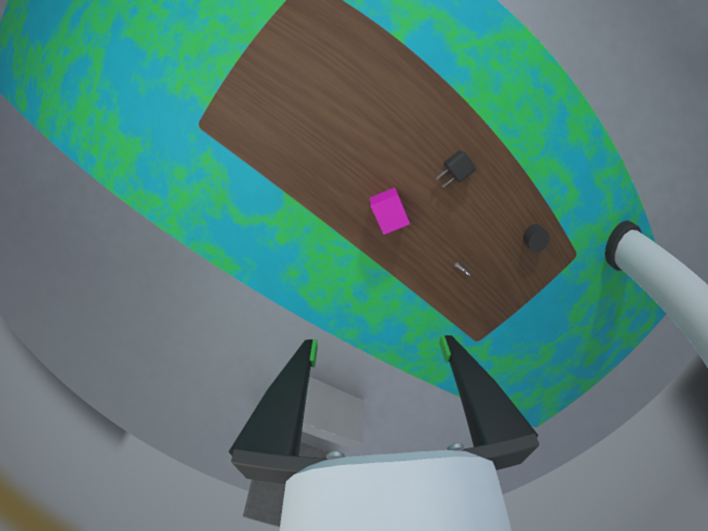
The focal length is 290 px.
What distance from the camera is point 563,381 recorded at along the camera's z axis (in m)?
0.523

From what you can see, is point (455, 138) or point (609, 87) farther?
point (609, 87)

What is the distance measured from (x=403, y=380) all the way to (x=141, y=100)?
161.4cm

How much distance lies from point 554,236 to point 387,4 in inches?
15.08

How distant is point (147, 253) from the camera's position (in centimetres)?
117.3

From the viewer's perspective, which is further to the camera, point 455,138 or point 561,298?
point 561,298

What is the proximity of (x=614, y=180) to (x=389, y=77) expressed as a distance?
1.222 feet

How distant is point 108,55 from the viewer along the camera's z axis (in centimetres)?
23.2

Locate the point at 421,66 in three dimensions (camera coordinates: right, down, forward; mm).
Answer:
(76, -225, 262)

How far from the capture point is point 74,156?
307 millimetres

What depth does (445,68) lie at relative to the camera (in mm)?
261

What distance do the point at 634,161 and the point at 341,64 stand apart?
4.861ft

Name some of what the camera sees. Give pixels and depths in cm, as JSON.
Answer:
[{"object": "cap", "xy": [536, 238], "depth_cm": 33.6}, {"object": "block", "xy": [388, 210], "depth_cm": 31.3}, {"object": "charger", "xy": [457, 167], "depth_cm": 29.9}]

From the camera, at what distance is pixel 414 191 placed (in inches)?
13.25

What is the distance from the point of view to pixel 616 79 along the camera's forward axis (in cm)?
66.1

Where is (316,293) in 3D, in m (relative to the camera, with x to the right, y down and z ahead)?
(-0.056, 0.041, 0.417)

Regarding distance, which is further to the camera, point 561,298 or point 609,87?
point 609,87

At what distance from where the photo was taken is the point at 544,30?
638mm
